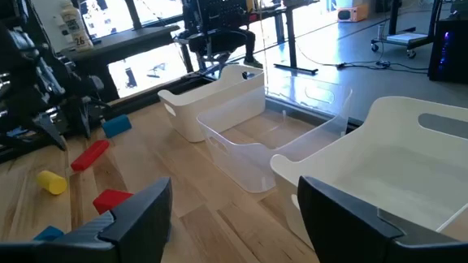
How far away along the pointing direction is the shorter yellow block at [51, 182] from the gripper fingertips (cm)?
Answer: 29.4 cm.
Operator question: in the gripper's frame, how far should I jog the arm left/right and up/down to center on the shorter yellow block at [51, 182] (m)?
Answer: 0.285 m to the left, 0.164 m down.
